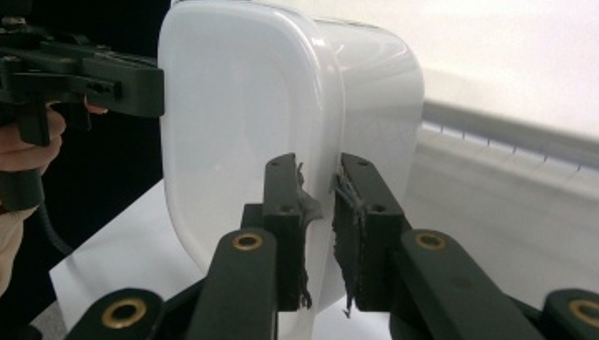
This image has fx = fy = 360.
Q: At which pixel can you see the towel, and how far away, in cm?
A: No towel in this image
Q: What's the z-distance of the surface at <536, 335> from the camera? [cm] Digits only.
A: 4.8
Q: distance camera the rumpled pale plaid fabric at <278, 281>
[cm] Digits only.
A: No rumpled pale plaid fabric visible
